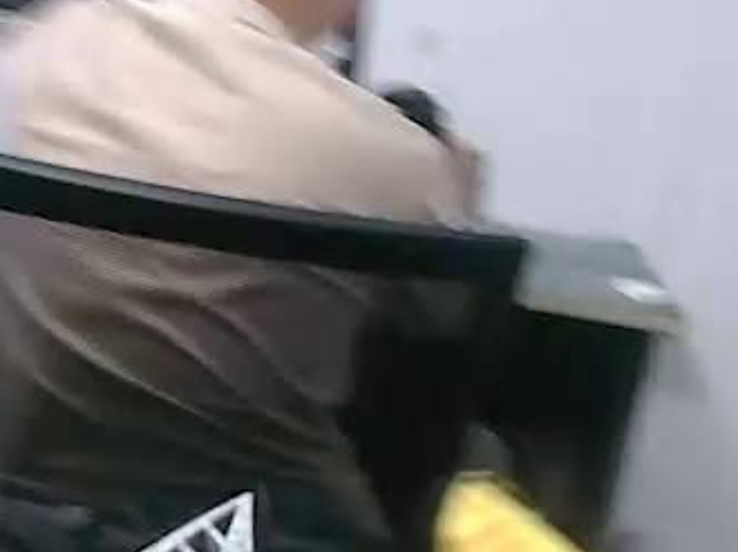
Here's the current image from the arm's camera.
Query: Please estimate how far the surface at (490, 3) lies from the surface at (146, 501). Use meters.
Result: About 1.335 m.
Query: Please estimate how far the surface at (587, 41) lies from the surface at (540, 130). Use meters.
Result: About 0.175 m.
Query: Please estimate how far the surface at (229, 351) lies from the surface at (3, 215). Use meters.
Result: About 0.192 m.
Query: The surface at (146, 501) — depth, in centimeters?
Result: About 83.5 cm.
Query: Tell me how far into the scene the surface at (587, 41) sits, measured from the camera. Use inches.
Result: About 73.7 in.
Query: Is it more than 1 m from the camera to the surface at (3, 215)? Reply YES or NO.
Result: NO.
